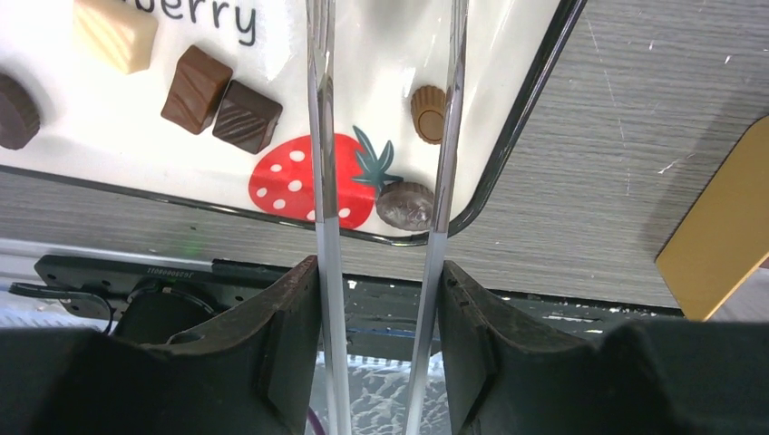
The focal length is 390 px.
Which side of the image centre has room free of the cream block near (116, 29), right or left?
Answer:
right
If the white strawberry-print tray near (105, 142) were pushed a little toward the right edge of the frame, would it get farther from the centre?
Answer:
no
